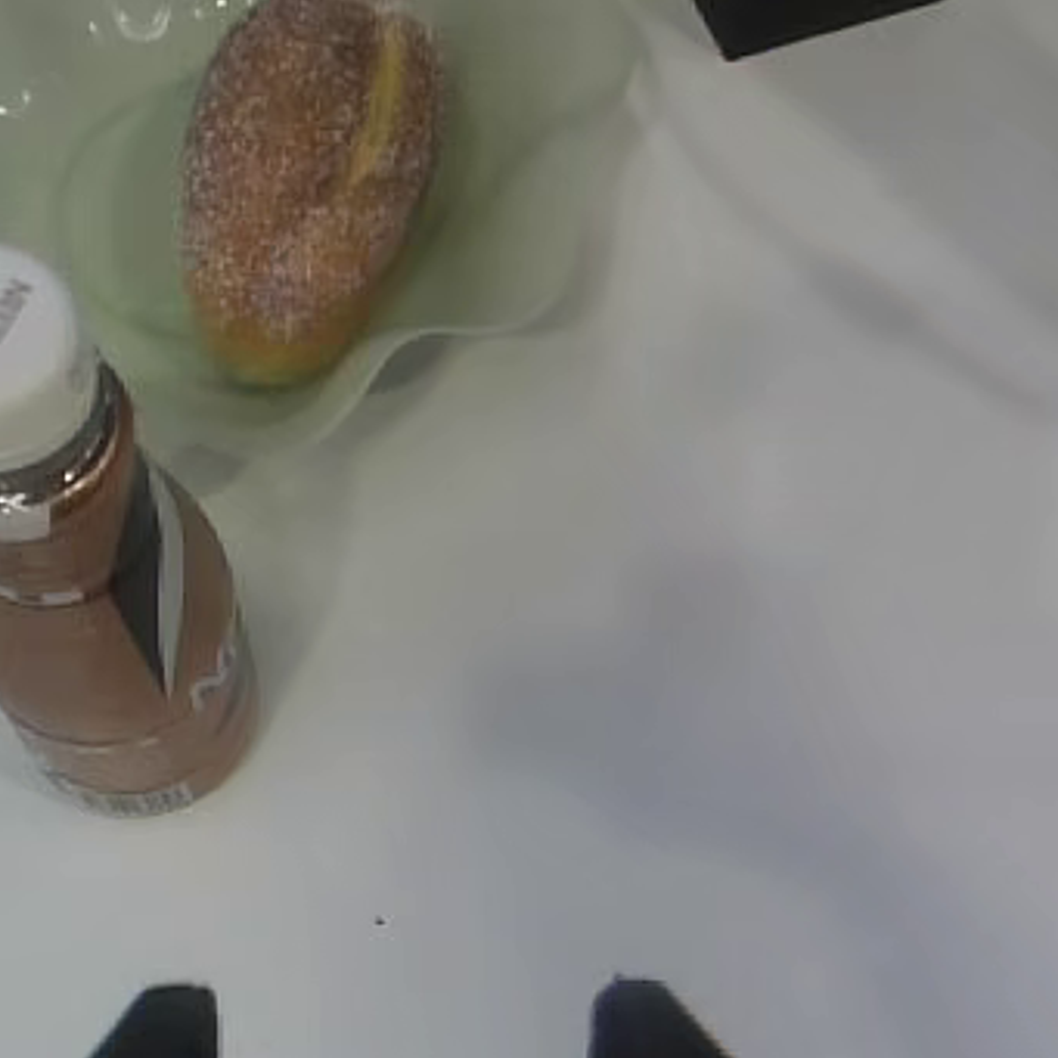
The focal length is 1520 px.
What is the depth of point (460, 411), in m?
0.41
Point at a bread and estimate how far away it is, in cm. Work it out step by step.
Location: (311, 150)
Edge pixels: (188, 150), (411, 224)
Size in pixels = √((411 − 188)² + (224 − 150)²) = 235 px
Physical size ≈ 5.7 cm
Distance from the camera = focal length × physical size / size in pixels = 1520 × 5.7 / 235 = 36.9 cm
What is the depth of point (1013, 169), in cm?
43.2
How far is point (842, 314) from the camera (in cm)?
41.6
